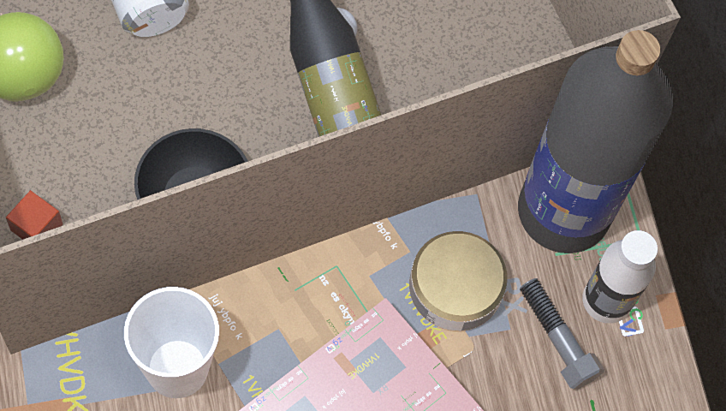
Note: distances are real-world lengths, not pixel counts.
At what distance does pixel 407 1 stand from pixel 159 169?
0.299m

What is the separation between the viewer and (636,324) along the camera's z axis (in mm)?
1418

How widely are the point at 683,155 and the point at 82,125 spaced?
2.346 ft

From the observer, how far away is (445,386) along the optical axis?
1353 mm

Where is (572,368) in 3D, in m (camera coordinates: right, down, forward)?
(0.182, 0.142, 1.368)

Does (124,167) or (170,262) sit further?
(124,167)

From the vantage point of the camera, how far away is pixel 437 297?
54.22 inches

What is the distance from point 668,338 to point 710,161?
1.196 feet

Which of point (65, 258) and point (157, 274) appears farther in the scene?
point (157, 274)

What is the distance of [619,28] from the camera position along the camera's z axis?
1.403 m

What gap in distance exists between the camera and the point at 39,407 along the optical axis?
4.443 feet

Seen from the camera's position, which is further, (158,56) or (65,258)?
(158,56)

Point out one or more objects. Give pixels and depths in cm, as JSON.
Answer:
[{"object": "cube", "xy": [32, 217], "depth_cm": 138.3}]

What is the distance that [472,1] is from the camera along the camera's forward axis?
153.4 cm

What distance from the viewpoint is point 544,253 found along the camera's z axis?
1.439 meters

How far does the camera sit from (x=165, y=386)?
4.303ft

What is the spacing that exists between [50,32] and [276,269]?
296 mm

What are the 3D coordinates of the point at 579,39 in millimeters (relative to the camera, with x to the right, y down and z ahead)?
(206, -158, 1503)
